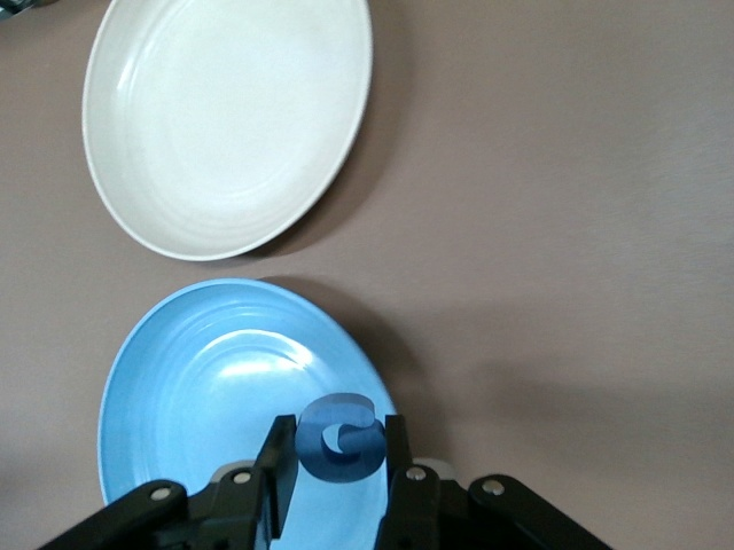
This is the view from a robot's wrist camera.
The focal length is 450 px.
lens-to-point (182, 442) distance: 10.7 inches.
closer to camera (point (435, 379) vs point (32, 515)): Point (435, 379).
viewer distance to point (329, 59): 9.6 inches.
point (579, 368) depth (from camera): 7.8 inches.
